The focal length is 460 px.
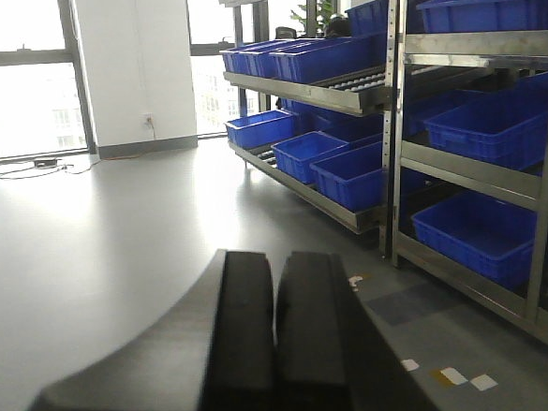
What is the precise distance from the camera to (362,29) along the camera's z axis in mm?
2534

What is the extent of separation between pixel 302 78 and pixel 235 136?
3.572ft

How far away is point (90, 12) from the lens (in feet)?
11.744

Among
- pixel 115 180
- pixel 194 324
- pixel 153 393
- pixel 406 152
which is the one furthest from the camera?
pixel 115 180

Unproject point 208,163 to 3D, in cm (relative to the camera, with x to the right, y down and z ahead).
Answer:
(-53.2, -34.2, 371.5)

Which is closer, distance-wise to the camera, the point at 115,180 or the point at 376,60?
the point at 376,60

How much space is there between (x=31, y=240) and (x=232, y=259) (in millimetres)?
2595

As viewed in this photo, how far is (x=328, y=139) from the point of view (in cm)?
274.0

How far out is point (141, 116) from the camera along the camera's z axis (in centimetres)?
398.1

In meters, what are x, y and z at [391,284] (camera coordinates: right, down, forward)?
(0.483, 0.324, 1.959)

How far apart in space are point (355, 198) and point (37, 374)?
1383 mm

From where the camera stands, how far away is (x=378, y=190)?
212.4cm

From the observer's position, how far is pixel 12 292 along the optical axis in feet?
6.262

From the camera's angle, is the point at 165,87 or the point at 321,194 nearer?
the point at 321,194

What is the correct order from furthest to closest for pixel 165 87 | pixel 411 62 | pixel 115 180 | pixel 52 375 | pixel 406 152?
pixel 165 87
pixel 115 180
pixel 406 152
pixel 411 62
pixel 52 375

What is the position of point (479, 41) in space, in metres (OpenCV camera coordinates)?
(0.622, -0.499, 1.411)

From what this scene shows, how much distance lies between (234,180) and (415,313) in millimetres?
1818

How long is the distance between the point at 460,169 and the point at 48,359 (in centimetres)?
150.6

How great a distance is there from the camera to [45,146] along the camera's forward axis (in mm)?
4004

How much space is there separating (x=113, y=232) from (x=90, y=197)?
0.664 m

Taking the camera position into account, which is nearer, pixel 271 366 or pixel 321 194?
pixel 271 366

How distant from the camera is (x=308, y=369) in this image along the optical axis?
0.244 feet

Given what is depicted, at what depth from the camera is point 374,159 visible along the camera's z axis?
244.1 centimetres
